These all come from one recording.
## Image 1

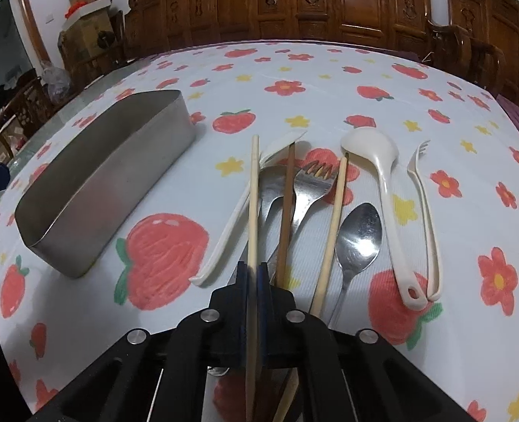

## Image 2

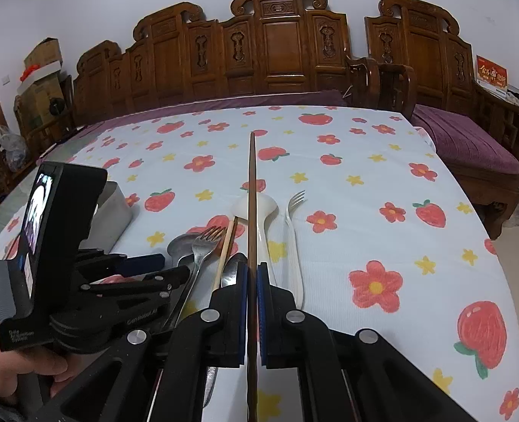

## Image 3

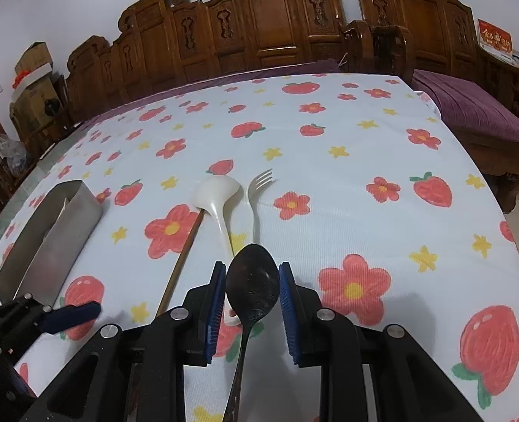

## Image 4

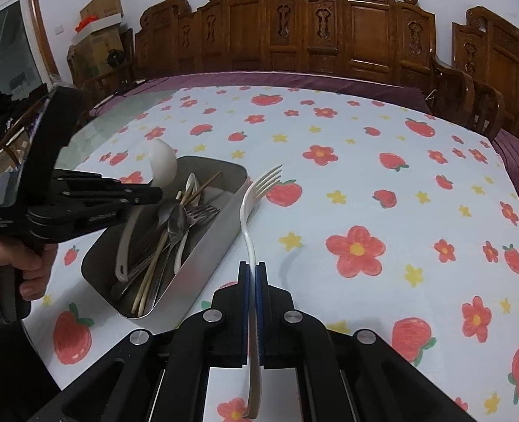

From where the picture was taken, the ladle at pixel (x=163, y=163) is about 24.0 centimeters away.
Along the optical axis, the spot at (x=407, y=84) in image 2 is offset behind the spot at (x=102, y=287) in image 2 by 41.2 centimeters.
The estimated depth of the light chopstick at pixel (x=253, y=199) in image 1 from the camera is 14.9 centimeters.
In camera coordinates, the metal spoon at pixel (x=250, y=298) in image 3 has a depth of 10.9 centimeters.
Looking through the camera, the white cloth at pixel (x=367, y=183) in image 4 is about 31.0 centimeters away.
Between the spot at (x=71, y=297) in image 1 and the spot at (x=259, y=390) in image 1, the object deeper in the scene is the spot at (x=71, y=297) in image 1.
